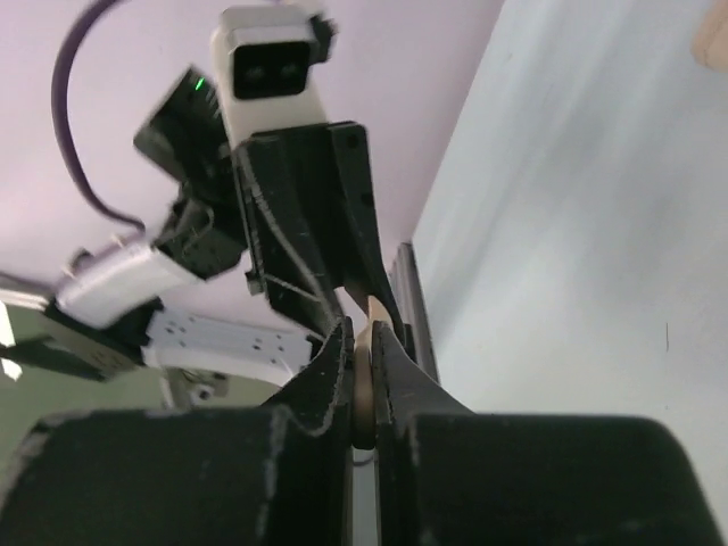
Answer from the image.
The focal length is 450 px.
Which is further off, point [138, 100] or point [650, 150]? Point [138, 100]
Which is further off, point [561, 163] or point [489, 520]? Point [561, 163]
Which is further off, point [50, 356] or point [479, 504]? Point [50, 356]
